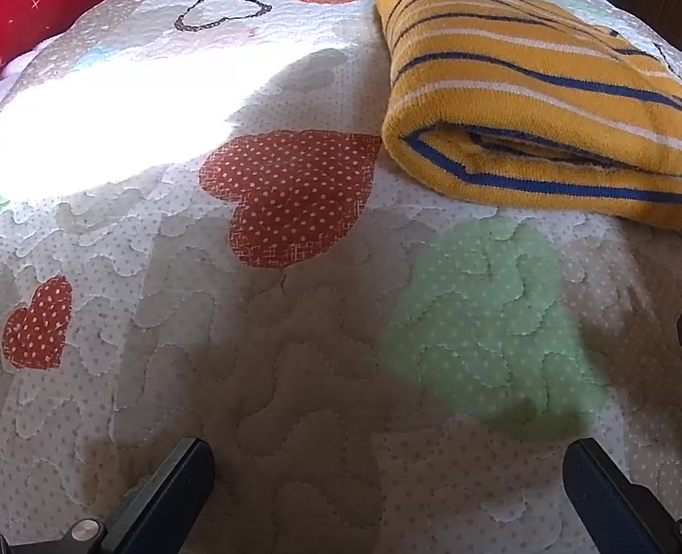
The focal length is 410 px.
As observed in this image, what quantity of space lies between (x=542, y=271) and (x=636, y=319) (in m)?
0.049

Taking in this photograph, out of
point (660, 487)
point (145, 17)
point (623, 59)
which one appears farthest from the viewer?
point (145, 17)

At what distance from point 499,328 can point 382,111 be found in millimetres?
144

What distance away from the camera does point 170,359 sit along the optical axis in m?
0.133

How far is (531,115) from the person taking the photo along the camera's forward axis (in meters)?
0.140

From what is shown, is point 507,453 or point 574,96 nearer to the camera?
point 507,453

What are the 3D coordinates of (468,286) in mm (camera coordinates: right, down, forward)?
(48, 3, 151)

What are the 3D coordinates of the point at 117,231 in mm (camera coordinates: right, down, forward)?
(-105, -24, 173)

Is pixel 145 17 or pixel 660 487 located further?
pixel 145 17

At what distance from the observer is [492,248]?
16.3 cm

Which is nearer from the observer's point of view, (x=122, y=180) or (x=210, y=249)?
(x=210, y=249)

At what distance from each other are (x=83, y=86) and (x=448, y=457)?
1.208 feet

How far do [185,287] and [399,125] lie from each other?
100mm

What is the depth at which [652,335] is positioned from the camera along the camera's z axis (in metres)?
0.139

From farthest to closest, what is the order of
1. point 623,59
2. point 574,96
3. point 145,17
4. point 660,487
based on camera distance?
point 145,17
point 623,59
point 574,96
point 660,487

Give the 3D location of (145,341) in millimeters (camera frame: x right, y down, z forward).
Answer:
(-72, 22, 138)

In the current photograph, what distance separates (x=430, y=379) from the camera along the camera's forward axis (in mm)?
129

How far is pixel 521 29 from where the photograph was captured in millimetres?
160

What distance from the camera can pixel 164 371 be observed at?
13.1 centimetres

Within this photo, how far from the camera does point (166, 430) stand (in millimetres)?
118

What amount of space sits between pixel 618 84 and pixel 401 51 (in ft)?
0.340

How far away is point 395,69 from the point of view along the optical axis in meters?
0.167

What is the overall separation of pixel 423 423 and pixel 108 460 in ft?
0.344
